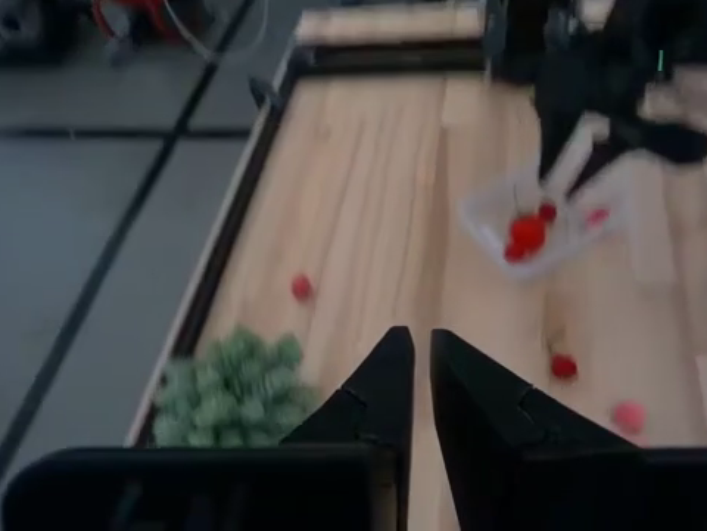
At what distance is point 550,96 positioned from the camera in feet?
1.37

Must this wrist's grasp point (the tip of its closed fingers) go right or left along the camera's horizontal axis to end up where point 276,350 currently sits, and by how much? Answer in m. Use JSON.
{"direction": "left", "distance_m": 0.083}

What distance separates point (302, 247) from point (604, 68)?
15.24 inches

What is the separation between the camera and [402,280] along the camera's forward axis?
1.828 ft

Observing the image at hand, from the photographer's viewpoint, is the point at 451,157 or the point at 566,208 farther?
the point at 451,157

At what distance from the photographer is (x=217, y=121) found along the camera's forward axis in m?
2.21

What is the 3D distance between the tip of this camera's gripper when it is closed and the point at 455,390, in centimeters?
3.0

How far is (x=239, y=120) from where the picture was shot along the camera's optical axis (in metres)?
2.19

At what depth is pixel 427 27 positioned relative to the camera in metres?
0.81

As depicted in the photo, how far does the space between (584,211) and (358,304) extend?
0.958 feet

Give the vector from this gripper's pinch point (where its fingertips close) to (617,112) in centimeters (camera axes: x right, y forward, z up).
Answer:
(19.8, 26.5, 14.3)

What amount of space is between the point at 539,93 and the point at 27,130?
2736 mm

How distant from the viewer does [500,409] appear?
66 mm

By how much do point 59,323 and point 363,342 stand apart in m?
1.59

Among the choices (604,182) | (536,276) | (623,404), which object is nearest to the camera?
(623,404)

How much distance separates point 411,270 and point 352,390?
49.4cm

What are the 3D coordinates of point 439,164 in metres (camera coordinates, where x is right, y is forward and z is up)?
(0.118, 0.644, 0.137)

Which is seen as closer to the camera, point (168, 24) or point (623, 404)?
point (623, 404)

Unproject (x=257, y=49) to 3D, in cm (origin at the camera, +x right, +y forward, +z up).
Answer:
(-49.3, 248.3, 111.1)

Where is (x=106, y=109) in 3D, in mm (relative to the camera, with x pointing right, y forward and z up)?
(-1224, 2424, 773)

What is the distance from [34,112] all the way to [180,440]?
2.78 metres

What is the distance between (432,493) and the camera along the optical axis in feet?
1.41

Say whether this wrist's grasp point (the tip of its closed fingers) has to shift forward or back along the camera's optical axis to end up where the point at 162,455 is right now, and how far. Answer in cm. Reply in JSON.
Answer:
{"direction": "back", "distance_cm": 7.3}

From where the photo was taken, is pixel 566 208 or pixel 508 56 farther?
pixel 508 56

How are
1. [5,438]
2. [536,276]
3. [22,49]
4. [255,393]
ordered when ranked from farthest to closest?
[22,49], [5,438], [536,276], [255,393]

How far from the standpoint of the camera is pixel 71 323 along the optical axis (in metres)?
1.71

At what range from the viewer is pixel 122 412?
1.48 m
